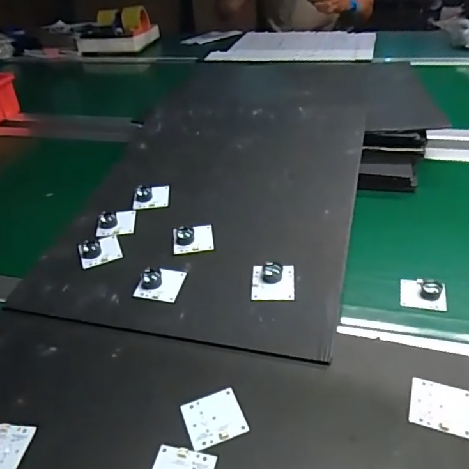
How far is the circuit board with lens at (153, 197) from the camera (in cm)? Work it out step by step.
Edges: (133, 197), (169, 197)
True size: about 4.9 cm
Size in pixels = 169 - 133 = 36 px
Focal length: about 460 px
Distance = focal length * true size / size in pixels = 460 * 4.9 / 36 = 62.6 cm
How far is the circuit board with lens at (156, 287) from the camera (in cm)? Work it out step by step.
Edges: (132, 296), (186, 273)
True size: about 6.5 cm
Size in pixels = sqrt((186 - 132)^2 + (296 - 273)^2) = 59 px
Distance = focal length * true size / size in pixels = 460 * 6.5 / 59 = 50.7 cm
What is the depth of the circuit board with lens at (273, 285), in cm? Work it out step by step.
Edges: (251, 281), (294, 281)
True size: about 4.6 cm
Size in pixels = 294 - 251 = 43 px
Distance = focal length * true size / size in pixels = 460 * 4.6 / 43 = 49.2 cm
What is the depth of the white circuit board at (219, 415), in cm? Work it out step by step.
Edges: (186, 429), (241, 408)
True size: about 5.0 cm
Size in pixels = sqrt((241 - 186)^2 + (429 - 408)^2) = 59 px
Distance = focal length * true size / size in pixels = 460 * 5.0 / 59 = 39.0 cm
